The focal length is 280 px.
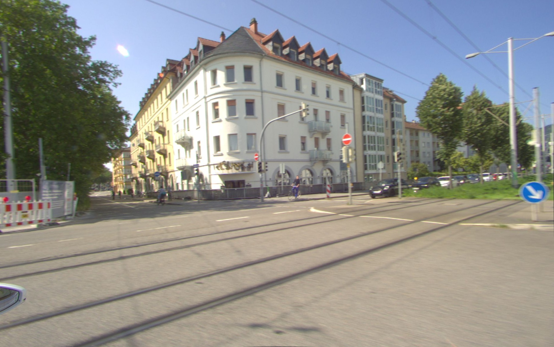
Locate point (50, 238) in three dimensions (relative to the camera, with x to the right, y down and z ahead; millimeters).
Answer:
(-6560, 1662, 8185)

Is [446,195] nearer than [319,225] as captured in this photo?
No

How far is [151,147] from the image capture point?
56.9 m

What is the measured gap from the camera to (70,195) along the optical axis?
15.1m

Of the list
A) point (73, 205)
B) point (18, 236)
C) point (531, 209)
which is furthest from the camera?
point (73, 205)

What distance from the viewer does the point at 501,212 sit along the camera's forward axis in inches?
416

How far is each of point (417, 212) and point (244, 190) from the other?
16525 mm

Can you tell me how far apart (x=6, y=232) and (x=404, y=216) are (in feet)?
47.1

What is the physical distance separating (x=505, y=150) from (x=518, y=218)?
48124mm

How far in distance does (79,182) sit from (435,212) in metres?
23.3

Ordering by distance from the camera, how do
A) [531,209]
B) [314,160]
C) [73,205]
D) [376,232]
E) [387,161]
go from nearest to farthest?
[376,232] → [531,209] → [73,205] → [314,160] → [387,161]

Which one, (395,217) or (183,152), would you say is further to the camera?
(183,152)

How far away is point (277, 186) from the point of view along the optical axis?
26.8 m

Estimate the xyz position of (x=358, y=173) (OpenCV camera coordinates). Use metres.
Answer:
(11.71, -0.80, 40.97)

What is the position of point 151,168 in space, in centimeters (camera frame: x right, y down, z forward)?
(-2553, -210, 5762)

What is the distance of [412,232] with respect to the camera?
7301 millimetres

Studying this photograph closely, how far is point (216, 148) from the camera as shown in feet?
100

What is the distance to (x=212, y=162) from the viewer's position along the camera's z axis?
3043 cm

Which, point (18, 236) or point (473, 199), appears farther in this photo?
point (473, 199)

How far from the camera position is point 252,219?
11024 mm

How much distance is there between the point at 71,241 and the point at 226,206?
1228 centimetres

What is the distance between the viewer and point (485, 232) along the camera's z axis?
7182mm

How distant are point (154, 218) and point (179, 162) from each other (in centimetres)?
2485
